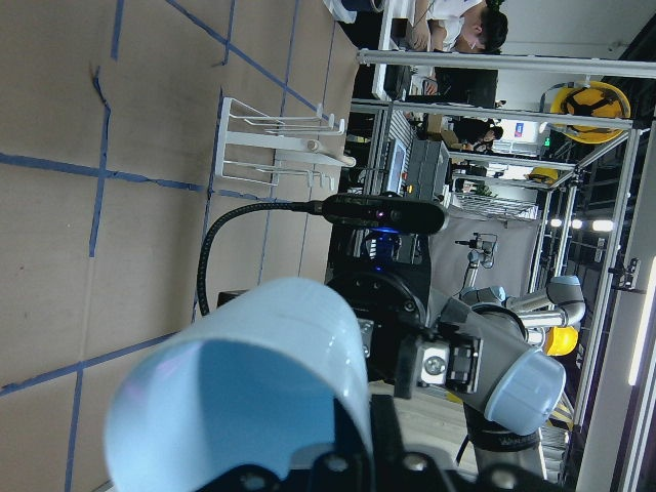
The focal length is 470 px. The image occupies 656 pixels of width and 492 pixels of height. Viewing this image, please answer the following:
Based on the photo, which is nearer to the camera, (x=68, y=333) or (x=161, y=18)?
(x=68, y=333)

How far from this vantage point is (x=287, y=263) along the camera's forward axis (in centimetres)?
117.9

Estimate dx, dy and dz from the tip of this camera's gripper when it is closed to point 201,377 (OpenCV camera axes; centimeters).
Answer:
(-6.2, -0.8, 2.1)

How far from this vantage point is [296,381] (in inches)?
7.94

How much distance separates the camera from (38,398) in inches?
21.17

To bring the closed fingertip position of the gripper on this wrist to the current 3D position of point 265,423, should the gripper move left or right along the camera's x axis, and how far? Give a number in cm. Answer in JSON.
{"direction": "left", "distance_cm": 3.8}

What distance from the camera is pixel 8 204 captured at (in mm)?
466

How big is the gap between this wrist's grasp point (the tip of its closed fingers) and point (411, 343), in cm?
6.2

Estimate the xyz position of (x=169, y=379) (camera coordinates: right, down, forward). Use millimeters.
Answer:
(-56, 46, 163)

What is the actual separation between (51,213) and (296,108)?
0.667m

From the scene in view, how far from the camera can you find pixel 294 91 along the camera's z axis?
3.448 ft

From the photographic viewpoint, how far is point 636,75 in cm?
119.0

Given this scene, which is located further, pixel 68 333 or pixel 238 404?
pixel 68 333

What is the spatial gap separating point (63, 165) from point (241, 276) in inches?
18.80

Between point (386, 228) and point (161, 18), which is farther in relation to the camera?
point (161, 18)

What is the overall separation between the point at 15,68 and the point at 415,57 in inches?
45.19

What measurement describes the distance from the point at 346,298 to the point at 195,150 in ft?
1.717

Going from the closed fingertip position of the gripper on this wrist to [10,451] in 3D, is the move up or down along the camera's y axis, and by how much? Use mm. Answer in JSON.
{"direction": "down", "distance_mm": 166}

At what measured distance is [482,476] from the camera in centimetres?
10.6

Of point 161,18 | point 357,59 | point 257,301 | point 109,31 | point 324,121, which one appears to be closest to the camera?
point 257,301

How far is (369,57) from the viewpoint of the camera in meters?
1.426

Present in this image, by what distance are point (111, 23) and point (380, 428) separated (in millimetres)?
582

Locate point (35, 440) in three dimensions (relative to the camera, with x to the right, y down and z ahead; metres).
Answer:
(-0.342, 0.224, 0.543)

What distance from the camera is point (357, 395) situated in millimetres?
132

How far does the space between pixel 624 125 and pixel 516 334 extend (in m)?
1.596

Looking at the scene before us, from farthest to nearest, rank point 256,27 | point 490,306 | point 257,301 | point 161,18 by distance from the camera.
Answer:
point 256,27
point 161,18
point 490,306
point 257,301

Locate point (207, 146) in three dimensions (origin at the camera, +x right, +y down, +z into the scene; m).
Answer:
(-0.203, -0.162, 0.772)
